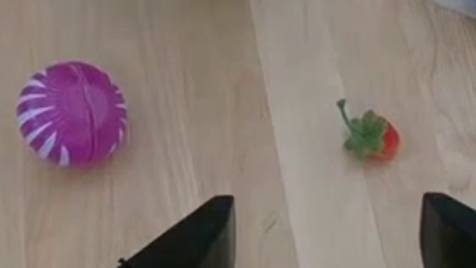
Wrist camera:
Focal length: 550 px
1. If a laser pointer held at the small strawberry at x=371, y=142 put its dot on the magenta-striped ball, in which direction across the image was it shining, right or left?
Left
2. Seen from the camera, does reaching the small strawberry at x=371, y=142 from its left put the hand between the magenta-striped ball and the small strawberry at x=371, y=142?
Yes
